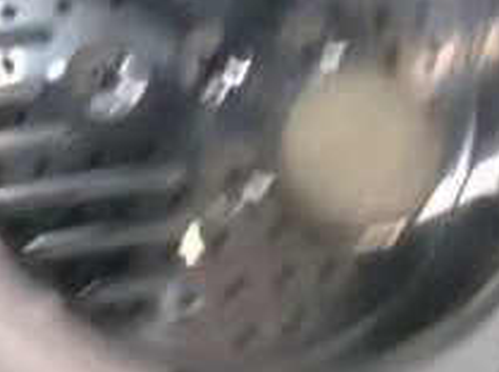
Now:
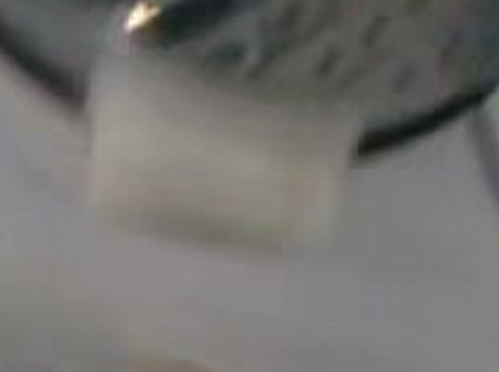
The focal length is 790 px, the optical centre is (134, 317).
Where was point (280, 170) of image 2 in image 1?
out of view
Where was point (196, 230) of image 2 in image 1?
out of view
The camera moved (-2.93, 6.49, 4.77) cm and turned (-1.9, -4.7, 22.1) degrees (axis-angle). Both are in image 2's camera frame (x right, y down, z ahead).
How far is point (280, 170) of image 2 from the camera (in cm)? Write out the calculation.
Same point in image 1: out of view, so can't triangulate
Depth by eye ≈ 24.6 cm
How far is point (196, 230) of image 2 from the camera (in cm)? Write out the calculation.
Same point in image 1: out of view, so can't triangulate
Depth by eye ≈ 25.1 cm
